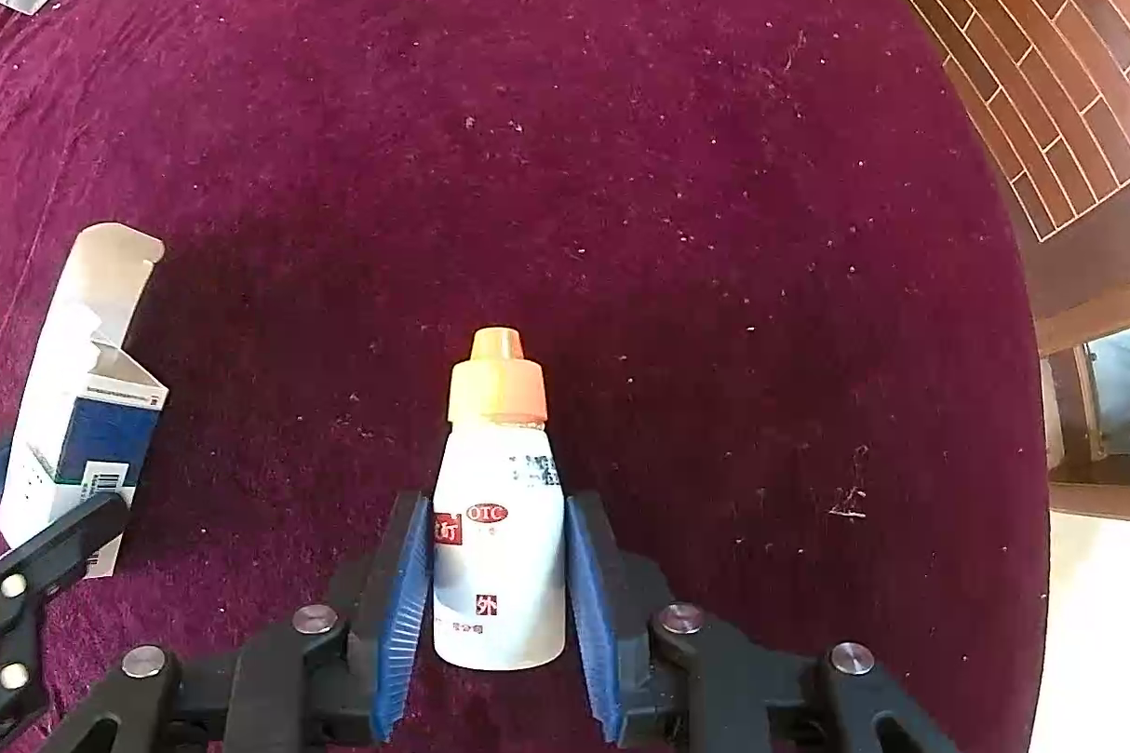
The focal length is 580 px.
> The white pill bottle @ (500,498): how wide? Use a full sentence.
The estimated width of the white pill bottle @ (500,498) is 2.6 centimeters.
> What is the distance between the camera and the white pill bottle @ (500,498)? Use a full sentence.
By my estimate, the white pill bottle @ (500,498) is 11.1 centimeters from the camera.
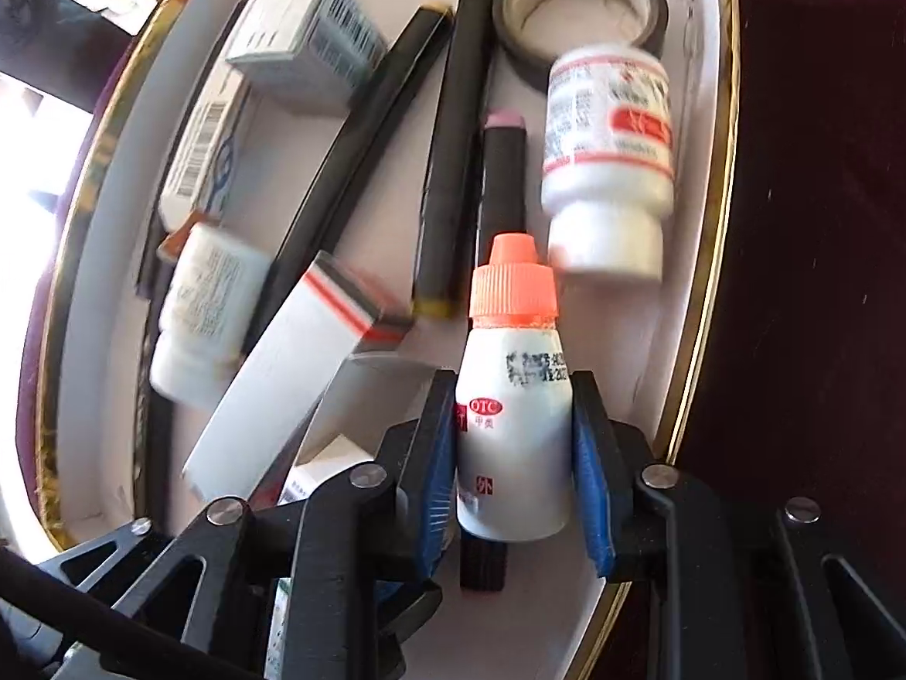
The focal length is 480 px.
> What is the distance between the camera and the shallow gold-rimmed tray @ (557,609)? Use a full sentence.
By my estimate, the shallow gold-rimmed tray @ (557,609) is 13.1 centimeters from the camera.
